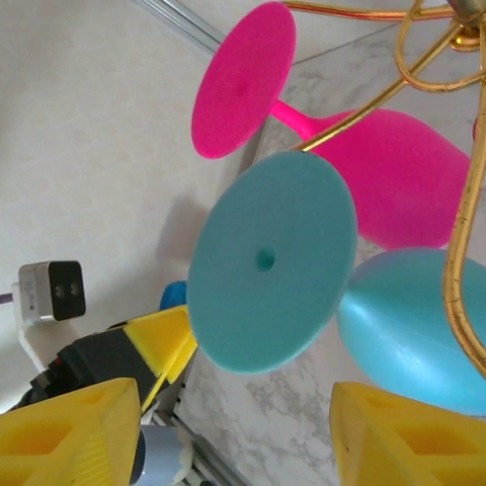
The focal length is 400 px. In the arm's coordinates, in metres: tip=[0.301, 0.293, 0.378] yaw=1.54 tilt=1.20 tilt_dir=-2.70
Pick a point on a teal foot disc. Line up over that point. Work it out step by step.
Teal foot disc: at (274, 261)
Where the gripper would land: (295, 409)
Error right in the image ≈ -0.001 m
Error up in the image ≈ 0.044 m
Image right, in the arm's axes = (cos(yaw), sin(yaw)) = (cos(1.54), sin(1.54)) = (0.031, 1.000)
Image up, in the arm's axes = (-sin(yaw), cos(yaw)) = (-1.000, 0.031)
Move = error right × image right + error up × image up = -0.001 × (0.031, 1.000) + 0.044 × (-1.000, 0.031) = (-0.044, 0.000) m
Goal = tip + move = (0.301, 0.293) + (-0.044, 0.000) = (0.257, 0.293) m
Distance to move = √((-0.044)² + 0.000²) = 0.044 m
Lined up already (within 0.02 m)? 0.044 ≥ 0.02, so no
